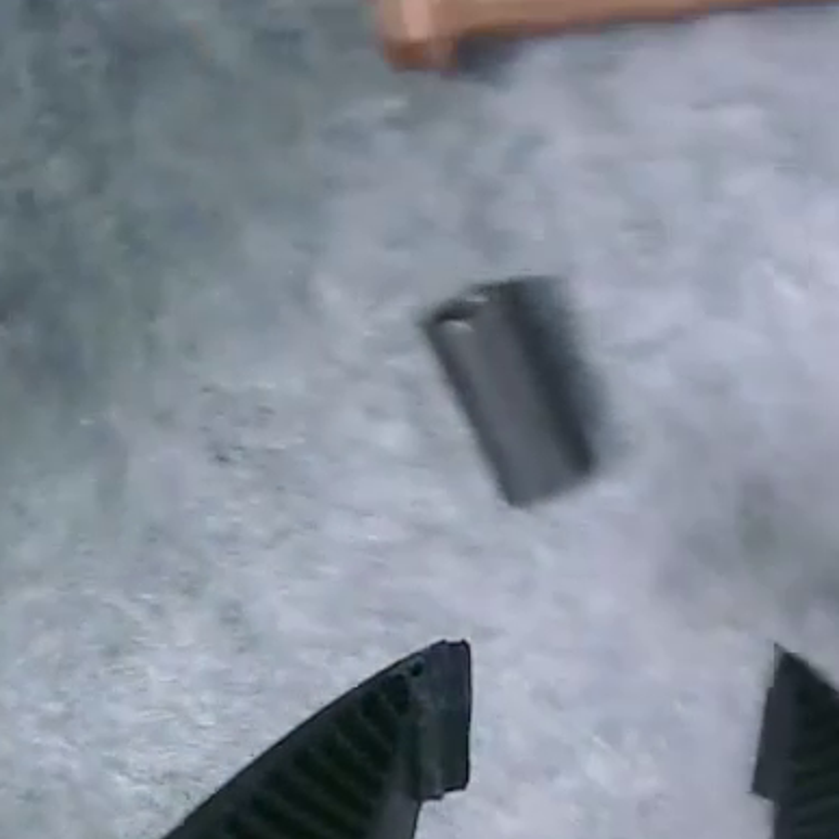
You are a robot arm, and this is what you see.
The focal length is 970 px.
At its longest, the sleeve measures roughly 4 cm.
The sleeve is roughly 2 cm across.
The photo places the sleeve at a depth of 17 cm.
